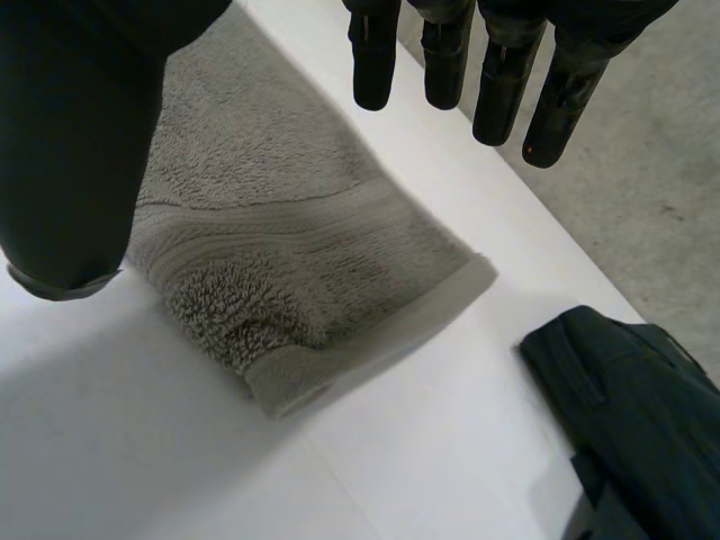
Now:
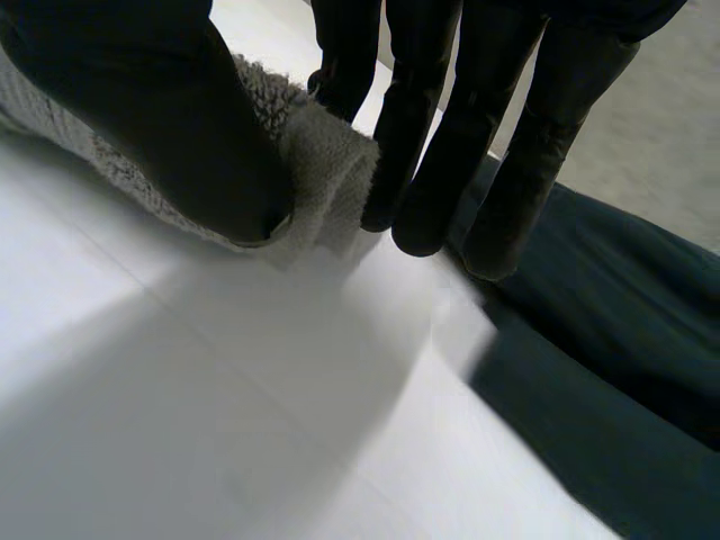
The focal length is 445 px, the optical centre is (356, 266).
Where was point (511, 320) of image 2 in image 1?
[607, 496]
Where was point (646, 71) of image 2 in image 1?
out of view
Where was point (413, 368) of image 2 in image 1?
out of view
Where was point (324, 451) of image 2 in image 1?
out of view
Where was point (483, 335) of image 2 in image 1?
[574, 500]
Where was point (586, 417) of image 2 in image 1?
out of view
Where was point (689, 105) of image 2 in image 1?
out of view
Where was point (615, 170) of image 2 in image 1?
[714, 300]
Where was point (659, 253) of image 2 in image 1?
out of view
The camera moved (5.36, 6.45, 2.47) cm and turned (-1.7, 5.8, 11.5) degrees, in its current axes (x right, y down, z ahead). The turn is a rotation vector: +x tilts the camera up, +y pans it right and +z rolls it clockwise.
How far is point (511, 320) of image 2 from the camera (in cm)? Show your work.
Match in image 1: (607, 496)
Lens distortion: small
Corrected for the turn = (607, 496) rotated by (1.7, -5.8, -11.5) degrees = (584, 422)
Shift in y = 422 - 320 = 102 px
Pixels from centre = 422 - 266 = 156 px
Depth = (focal length * move down - pixels from centre * move ahead) / shift = (445 * 6.45 - 156 * 2.47) / 102 = (2870.25 - 385.32) / 102 = 2484.93 / 102 = 24.4 cm
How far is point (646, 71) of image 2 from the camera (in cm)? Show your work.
Match in image 1: out of view, so can't triangulate
Depth by eye ≈ 50.9 cm
